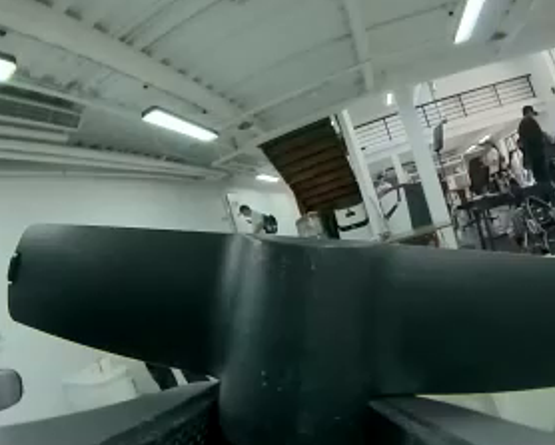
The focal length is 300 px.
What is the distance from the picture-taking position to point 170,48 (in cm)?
230.2

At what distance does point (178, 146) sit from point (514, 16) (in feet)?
14.919

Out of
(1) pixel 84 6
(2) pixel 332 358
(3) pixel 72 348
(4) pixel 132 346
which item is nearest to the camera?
(2) pixel 332 358

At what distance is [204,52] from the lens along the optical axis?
8.198ft

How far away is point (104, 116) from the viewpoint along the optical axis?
2.865 m

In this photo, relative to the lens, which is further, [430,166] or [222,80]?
[430,166]

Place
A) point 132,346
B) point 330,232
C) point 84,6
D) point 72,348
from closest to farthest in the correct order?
point 132,346, point 84,6, point 72,348, point 330,232

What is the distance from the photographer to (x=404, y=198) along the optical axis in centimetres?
417.0

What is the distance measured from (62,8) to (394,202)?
14.095 ft

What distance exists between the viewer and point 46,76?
198.6 centimetres

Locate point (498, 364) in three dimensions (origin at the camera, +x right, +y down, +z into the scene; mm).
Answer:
(78, 50, 85)

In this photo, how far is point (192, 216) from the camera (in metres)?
4.830

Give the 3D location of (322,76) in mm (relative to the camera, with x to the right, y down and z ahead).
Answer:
(530, -1774, 3457)

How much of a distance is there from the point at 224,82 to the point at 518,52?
389.7 centimetres

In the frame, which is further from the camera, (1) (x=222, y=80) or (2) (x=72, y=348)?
(1) (x=222, y=80)

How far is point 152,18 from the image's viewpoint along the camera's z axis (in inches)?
75.14

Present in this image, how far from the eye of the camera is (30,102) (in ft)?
6.637

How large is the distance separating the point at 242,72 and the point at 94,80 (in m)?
1.442

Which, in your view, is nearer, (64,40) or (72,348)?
(64,40)

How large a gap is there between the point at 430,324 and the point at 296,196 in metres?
5.657

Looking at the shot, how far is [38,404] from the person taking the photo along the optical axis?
2.015 meters

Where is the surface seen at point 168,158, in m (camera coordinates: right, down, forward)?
(-1.585, -0.936, 4.256)

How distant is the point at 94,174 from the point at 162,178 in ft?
3.835
